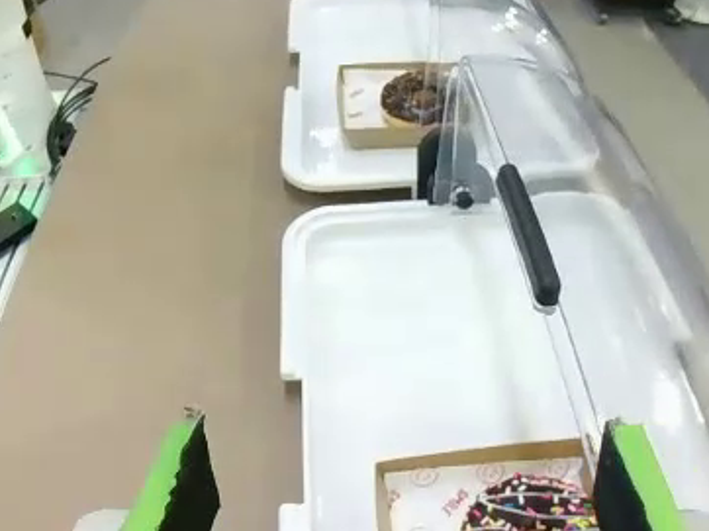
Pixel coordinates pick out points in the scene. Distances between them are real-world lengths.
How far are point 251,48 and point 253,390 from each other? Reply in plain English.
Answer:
Somewhere around 0.544 m.
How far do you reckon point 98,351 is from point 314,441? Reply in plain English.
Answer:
Straight line: 0.198 m.
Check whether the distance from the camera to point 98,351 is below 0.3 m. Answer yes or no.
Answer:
no
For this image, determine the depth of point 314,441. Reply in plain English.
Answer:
It's about 0.477 m away.
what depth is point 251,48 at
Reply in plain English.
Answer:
It's about 0.902 m away.
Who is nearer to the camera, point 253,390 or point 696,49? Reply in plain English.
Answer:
Point 253,390 is in front.
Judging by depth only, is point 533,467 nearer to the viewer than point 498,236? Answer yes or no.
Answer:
yes
